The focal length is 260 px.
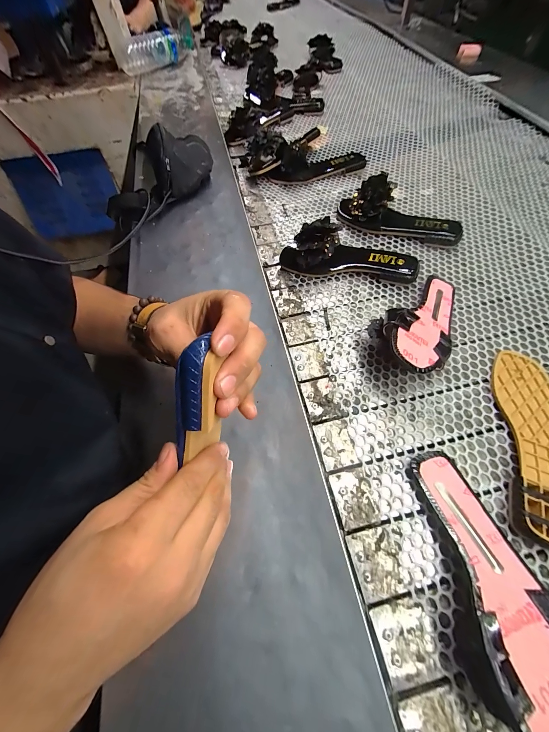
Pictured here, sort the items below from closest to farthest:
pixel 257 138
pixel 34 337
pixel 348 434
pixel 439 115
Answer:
pixel 34 337
pixel 348 434
pixel 257 138
pixel 439 115

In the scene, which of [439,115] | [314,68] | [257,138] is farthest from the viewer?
[314,68]

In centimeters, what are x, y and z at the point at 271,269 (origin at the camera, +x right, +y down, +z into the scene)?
(-0.7, -19.4, 52.1)

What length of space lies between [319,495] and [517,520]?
0.23 meters

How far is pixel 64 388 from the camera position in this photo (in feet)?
0.86

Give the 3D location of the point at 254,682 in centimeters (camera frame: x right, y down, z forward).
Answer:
(-1.8, 28.3, 23.3)

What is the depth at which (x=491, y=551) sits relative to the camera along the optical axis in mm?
266

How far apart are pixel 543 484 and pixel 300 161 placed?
0.77m

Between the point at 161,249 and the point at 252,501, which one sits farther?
the point at 161,249

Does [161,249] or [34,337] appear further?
[161,249]

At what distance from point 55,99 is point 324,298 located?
135.5 cm

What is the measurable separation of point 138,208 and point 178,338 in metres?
0.49

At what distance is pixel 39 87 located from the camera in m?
0.99

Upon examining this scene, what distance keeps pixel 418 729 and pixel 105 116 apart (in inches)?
69.68

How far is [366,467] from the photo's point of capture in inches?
13.17

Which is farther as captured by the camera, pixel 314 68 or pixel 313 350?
pixel 314 68

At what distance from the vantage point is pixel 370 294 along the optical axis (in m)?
0.48

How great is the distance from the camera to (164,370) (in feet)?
1.28

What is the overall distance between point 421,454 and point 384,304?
25.7cm

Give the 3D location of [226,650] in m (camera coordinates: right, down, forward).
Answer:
(-0.045, 0.265, 0.243)

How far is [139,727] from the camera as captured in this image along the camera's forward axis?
21.8cm

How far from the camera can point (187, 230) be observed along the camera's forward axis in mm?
555

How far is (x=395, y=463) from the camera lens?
0.34 meters
